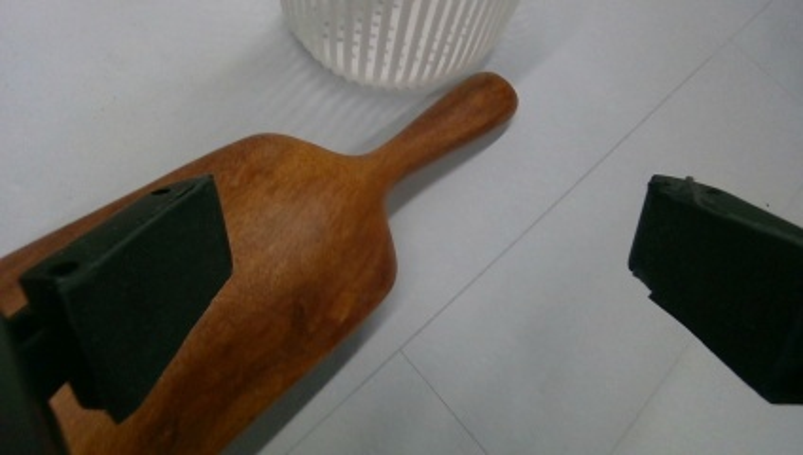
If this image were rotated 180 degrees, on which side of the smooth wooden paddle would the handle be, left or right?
left

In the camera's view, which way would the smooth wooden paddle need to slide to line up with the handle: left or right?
right

